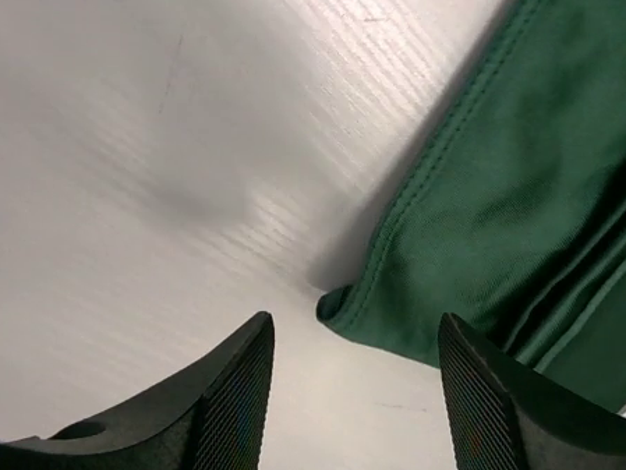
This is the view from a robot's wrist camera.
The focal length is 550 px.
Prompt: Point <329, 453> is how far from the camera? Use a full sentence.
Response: Point <329, 453> is at a depth of 9.2 inches.

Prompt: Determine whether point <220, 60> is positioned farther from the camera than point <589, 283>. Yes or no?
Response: no

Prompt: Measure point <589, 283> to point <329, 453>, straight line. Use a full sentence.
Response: The vector from point <589, 283> to point <329, 453> has a length of 5.1 inches.

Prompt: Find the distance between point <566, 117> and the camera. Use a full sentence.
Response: Along the camera's viewing axis, point <566, 117> is 6.8 inches out.

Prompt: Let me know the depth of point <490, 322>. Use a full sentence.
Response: From the viewpoint of this photo, point <490, 322> is 8.0 inches away.

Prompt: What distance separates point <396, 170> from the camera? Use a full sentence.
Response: From the viewpoint of this photo, point <396, 170> is 6.9 inches away.

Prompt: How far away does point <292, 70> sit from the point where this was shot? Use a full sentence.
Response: The range from the camera to point <292, 70> is 6.1 inches.

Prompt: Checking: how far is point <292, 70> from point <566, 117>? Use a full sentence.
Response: distance from point <292, 70> to point <566, 117> is roughly 3.5 inches

